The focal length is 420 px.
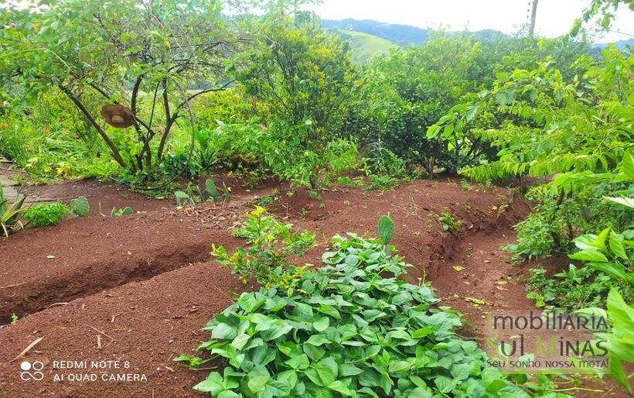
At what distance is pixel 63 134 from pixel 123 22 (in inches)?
171

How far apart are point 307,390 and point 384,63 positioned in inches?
227

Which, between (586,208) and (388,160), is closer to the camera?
(586,208)

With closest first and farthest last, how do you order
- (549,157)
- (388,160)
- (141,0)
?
(549,157) → (141,0) → (388,160)

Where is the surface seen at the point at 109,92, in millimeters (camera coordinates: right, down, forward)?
(-2623, -1343, 5367)

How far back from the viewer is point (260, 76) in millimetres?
4625

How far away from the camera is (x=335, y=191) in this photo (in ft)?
17.1

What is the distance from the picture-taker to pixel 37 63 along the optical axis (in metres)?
3.98

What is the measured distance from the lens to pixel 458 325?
7.97 ft

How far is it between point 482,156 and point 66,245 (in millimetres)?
5686

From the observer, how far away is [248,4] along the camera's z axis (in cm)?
518

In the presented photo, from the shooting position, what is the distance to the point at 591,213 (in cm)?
300

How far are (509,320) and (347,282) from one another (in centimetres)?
120

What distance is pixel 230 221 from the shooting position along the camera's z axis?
12.9 ft

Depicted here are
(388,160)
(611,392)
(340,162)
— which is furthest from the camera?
(388,160)

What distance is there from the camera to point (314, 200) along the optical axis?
4781mm

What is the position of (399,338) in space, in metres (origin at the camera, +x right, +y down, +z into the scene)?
(0.44, 0.75, 2.29)

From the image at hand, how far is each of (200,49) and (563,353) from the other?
171 inches

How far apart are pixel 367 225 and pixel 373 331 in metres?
1.64

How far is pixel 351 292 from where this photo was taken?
8.34 feet

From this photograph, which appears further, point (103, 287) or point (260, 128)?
point (260, 128)

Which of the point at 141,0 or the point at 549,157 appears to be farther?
the point at 141,0

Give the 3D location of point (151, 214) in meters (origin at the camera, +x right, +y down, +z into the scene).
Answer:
(-1.59, 0.15, 4.07)
